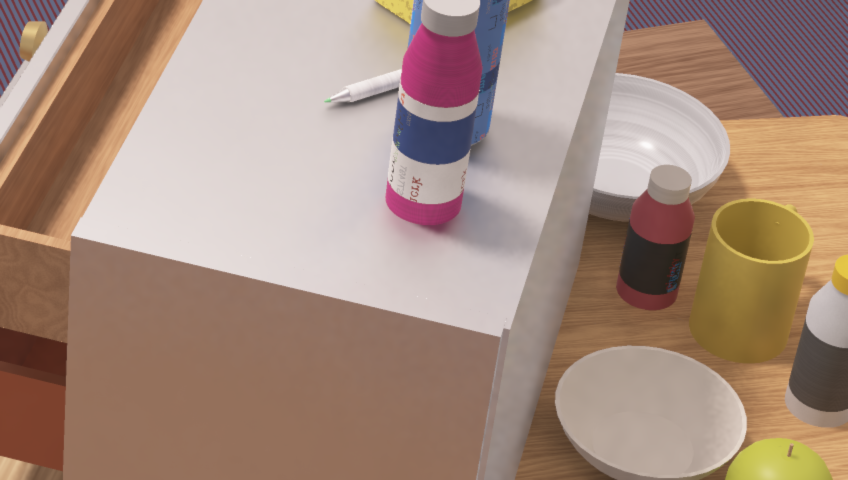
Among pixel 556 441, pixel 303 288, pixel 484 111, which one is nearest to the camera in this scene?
pixel 303 288

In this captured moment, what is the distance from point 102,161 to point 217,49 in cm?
11.9

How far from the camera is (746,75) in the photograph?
216.8cm

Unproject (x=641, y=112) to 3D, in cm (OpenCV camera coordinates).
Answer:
(17.1, -10.0, 205.6)

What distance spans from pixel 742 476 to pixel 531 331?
0.227 metres

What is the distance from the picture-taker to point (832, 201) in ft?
6.696

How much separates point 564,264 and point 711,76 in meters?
0.457

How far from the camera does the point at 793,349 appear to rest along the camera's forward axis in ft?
6.222

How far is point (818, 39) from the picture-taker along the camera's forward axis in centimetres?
390.6

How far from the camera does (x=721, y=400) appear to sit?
70.87 inches

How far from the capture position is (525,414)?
170.8cm

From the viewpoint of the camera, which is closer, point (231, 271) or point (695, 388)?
point (231, 271)

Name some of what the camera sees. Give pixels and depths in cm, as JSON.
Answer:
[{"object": "mug", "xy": [750, 280], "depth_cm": 183.1}]

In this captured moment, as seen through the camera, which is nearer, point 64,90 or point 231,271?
point 231,271

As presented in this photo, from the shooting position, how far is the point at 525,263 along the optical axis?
142.6 centimetres

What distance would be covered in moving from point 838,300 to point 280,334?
0.514 meters

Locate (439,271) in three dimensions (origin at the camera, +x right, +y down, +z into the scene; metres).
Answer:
(0.008, 0.017, 1.413)

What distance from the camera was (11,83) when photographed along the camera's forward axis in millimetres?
1874
